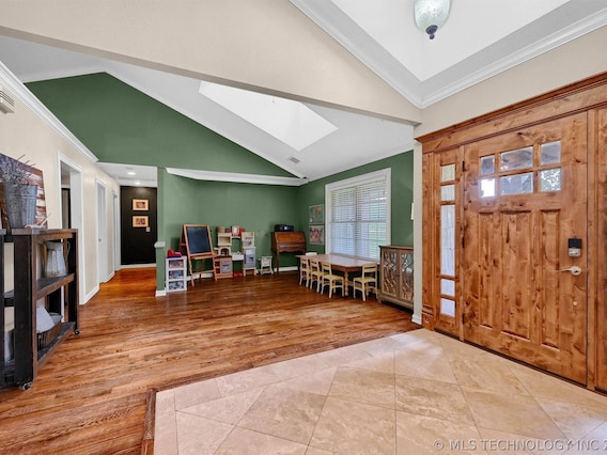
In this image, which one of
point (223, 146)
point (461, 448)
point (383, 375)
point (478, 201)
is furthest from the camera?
point (223, 146)

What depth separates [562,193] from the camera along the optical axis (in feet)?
7.07

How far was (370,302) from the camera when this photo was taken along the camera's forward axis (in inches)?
176

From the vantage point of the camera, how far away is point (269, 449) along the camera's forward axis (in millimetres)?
1478

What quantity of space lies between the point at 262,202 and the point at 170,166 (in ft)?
8.73

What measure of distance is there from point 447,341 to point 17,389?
3781mm

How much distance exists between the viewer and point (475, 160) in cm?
272

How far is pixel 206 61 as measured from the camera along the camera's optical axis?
2.08 meters

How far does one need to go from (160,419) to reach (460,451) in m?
1.76

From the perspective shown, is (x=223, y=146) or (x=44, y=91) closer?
(x=44, y=91)

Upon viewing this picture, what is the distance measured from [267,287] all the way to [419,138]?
384cm

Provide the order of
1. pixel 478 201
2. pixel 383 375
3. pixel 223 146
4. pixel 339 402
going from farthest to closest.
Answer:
pixel 223 146 > pixel 478 201 > pixel 383 375 > pixel 339 402

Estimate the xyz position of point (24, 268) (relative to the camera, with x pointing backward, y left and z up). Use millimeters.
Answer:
(-2014, 2122, -312)

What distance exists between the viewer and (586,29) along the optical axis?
1.98m

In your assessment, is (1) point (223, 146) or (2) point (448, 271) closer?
(2) point (448, 271)

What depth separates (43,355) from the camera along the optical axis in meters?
2.26

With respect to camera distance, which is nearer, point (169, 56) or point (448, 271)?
point (169, 56)

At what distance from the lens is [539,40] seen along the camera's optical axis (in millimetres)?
2173

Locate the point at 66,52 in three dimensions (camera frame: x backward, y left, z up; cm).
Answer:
(-363, 322, 237)

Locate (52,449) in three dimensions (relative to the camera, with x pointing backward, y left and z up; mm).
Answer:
(-1507, 1420, -1254)

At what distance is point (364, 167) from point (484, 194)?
2.98 m

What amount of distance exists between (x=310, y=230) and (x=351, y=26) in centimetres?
513

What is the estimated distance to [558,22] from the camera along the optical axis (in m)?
2.03
